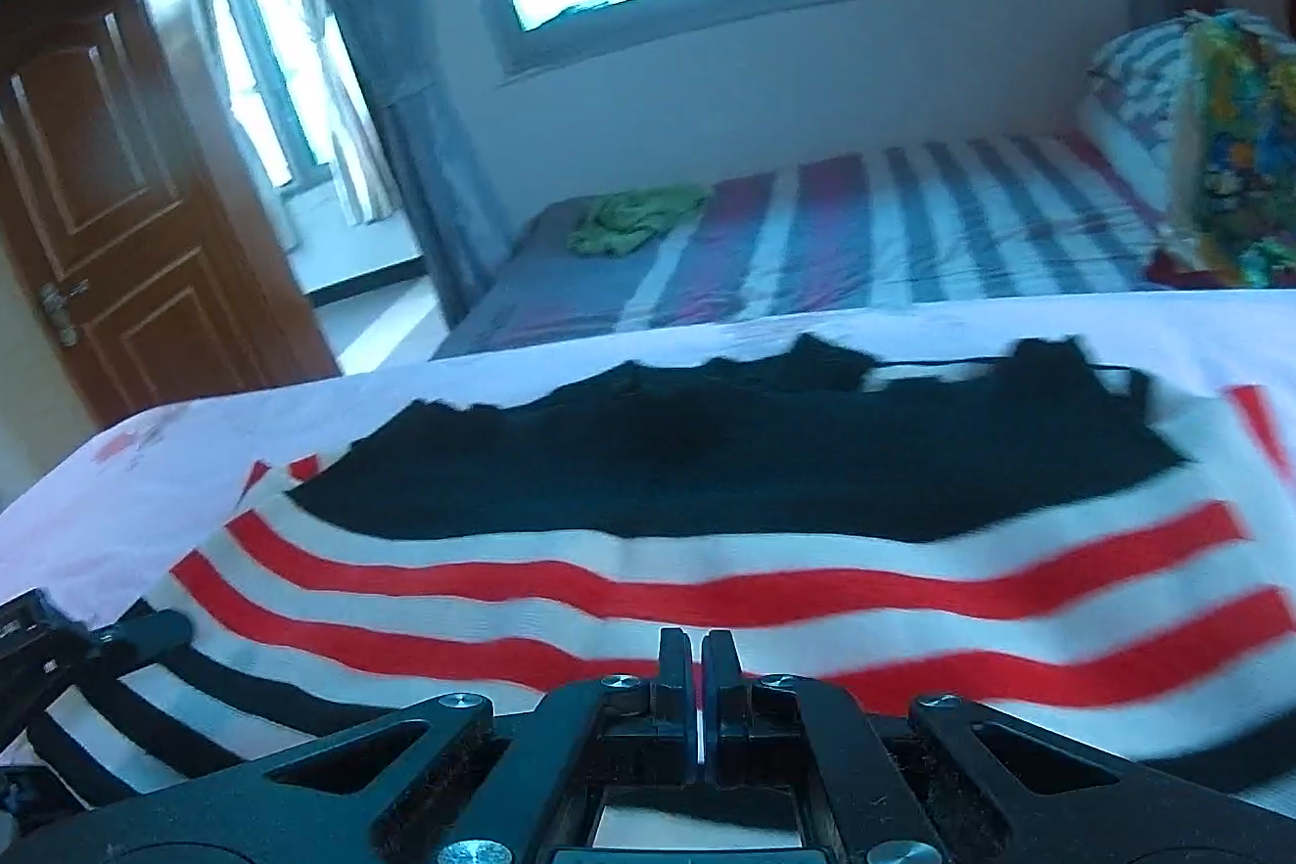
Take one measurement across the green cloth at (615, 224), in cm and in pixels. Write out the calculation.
True size ≈ 28.9 cm
Edge pixels: (568, 235), (703, 206)
Size in pixels = √((703 - 568)² + (235 - 206)²) = 138 px
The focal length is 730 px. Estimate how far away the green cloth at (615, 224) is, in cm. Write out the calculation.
Depth = focal length · true size / size in pixels = 730 · 28.9 / 138 = 152.9 cm
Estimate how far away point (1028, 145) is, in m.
1.369
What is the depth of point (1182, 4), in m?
1.136
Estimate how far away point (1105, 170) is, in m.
1.174
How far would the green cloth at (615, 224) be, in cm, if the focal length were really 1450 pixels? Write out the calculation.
Depth = focal length · true size / size in pixels = 1450 · 28.9 / 138 = 303.7 cm
